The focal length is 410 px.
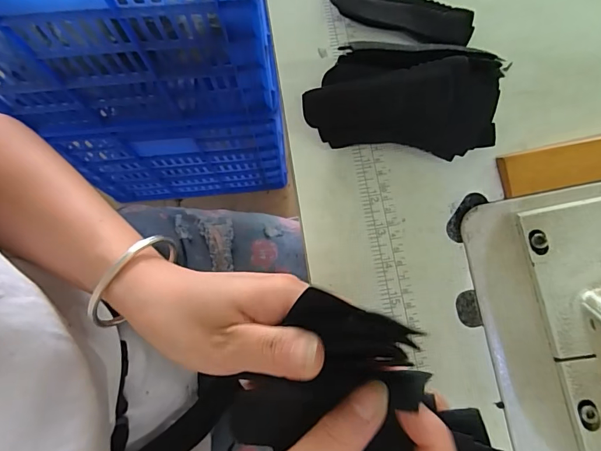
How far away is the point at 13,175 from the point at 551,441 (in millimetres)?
393

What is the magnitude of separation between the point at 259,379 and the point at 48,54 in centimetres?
53.2

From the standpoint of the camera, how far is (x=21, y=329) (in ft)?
0.69

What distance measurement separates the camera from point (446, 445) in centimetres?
16.5

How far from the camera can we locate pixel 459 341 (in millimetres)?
278

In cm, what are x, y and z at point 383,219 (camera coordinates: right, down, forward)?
(6.2, -0.4, 30.0)

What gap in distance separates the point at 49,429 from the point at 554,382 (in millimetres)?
304

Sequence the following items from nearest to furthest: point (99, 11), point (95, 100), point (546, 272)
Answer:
point (546, 272) < point (99, 11) < point (95, 100)

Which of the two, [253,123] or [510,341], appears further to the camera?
[253,123]

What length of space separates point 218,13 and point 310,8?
0.19 meters

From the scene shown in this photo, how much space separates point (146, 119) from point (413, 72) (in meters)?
0.55

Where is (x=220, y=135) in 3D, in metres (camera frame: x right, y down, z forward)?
(-0.153, -0.172, 0.792)

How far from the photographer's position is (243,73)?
61.2 centimetres

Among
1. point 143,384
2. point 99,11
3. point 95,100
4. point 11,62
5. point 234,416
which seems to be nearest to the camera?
point 234,416

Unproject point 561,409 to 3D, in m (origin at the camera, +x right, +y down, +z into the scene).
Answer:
(0.172, 0.121, 0.260)

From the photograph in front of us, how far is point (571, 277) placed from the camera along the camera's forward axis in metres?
0.27

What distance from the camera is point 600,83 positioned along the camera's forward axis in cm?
31.7

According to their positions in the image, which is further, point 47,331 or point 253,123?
point 253,123

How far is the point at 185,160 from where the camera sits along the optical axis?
35.26 inches

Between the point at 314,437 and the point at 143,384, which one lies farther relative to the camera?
the point at 143,384

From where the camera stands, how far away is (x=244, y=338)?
0.19 meters

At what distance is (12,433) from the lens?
20.2 cm

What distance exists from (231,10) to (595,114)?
15.56 inches
